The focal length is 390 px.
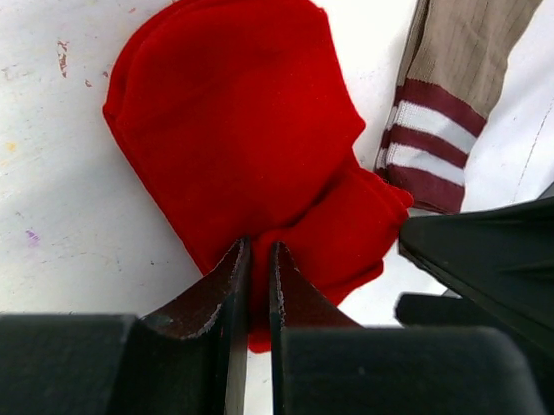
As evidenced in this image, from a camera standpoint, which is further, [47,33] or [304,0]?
[304,0]

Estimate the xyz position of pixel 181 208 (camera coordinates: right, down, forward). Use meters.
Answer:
(-0.032, 0.000, 0.132)

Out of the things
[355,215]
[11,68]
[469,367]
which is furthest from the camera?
[355,215]

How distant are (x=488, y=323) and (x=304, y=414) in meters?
0.16

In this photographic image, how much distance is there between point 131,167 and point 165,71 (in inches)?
1.25

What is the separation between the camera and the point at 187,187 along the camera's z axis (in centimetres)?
13.0

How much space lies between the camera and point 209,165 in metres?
0.13

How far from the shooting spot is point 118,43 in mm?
108

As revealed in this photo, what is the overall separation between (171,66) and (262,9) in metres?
0.03

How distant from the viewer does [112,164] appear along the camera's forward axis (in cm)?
11.8

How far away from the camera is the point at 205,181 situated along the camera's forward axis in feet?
0.43

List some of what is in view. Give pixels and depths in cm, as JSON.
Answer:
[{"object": "tan-brown sock", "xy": [479, 20], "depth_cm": 18.5}, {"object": "red sock", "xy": [229, 110], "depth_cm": 12.6}]

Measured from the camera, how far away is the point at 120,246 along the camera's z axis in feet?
0.42

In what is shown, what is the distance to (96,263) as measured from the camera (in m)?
0.13

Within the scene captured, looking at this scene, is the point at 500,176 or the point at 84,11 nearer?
the point at 84,11

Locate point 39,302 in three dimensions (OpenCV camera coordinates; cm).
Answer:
(-7.3, 2.9, 11.9)

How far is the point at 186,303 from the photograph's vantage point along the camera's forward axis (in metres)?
0.09

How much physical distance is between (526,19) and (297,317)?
0.21m
